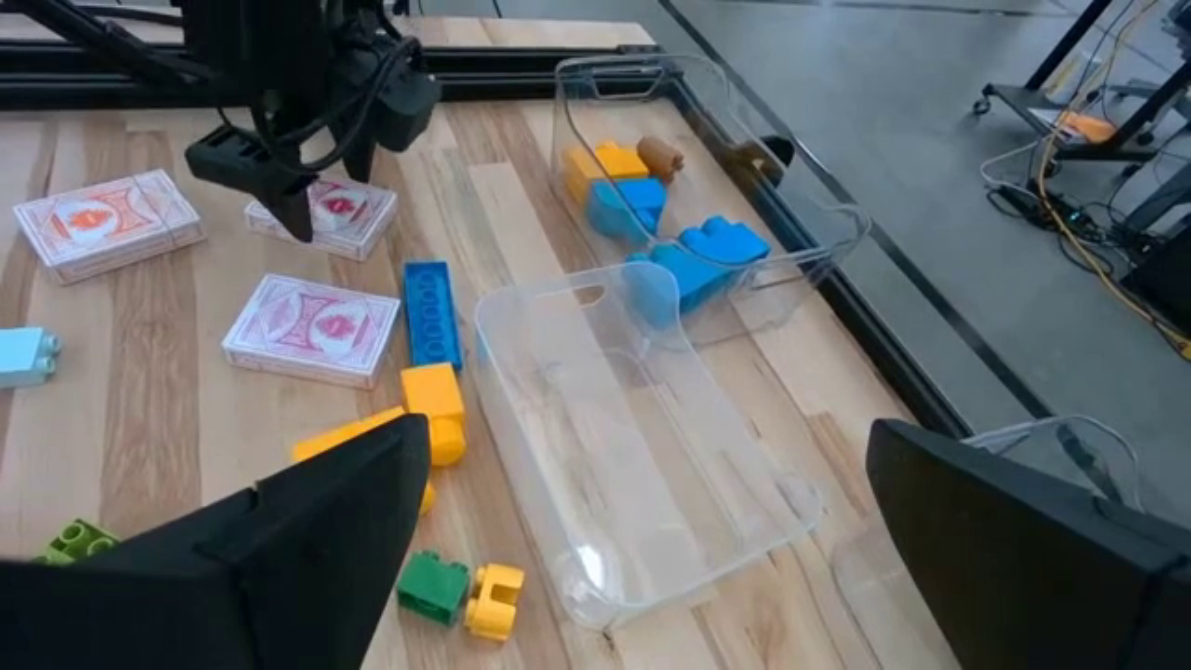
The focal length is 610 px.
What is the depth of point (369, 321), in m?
0.41
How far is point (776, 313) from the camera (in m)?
0.51
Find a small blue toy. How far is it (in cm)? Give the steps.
Location: (30, 345)
Opposite edges: (30, 328), (30, 384)
Apparent size = 384 − 328 = 56 px
True size ≈ 3.3 cm
Distance from the camera = focal length × true size ÷ apparent size = 610 × 3.3 ÷ 56 = 35.9 cm
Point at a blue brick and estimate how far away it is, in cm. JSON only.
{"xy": [436, 343], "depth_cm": 41.2}
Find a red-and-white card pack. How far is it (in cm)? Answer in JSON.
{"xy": [118, 222], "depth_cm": 41.4}
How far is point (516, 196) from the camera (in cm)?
55.2
